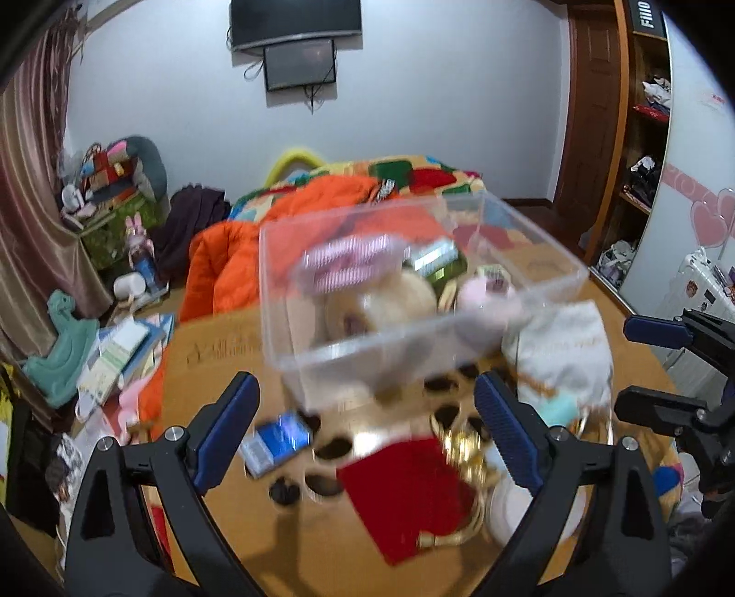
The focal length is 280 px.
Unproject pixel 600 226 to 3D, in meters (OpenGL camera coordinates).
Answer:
(1.242, 0.377, -1.093)

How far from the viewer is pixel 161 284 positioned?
81.7 centimetres

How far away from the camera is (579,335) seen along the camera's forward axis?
182 millimetres

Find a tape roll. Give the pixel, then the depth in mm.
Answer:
(367, 312), 172 mm

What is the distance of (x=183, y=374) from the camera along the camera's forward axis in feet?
0.691

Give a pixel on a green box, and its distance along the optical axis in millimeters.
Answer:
[437, 261], 252 millimeters

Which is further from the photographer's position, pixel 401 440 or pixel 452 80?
pixel 452 80

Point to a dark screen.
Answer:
(294, 23)

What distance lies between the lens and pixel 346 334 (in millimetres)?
204

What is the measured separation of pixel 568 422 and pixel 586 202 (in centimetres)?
238.9

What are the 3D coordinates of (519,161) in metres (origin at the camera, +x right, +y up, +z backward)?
(1.249, 1.109, -1.885)

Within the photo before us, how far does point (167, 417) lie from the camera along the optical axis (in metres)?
0.178

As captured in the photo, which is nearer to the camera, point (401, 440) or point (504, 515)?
point (504, 515)

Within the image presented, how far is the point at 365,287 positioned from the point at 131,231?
107.9 centimetres

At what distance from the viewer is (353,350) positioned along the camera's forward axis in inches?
5.75

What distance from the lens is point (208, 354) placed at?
8.97 inches

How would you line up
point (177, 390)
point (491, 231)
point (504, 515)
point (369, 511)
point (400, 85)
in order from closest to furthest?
point (504, 515)
point (369, 511)
point (177, 390)
point (491, 231)
point (400, 85)

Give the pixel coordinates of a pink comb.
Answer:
[348,264]

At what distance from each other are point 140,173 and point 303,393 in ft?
5.988

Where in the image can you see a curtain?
(27, 183)

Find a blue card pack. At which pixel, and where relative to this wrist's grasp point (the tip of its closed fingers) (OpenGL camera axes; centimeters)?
(275, 443), offset (-6.3, -6.5, -3.5)

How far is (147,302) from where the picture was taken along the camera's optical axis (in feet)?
2.452

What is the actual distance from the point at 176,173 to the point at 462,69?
1977mm
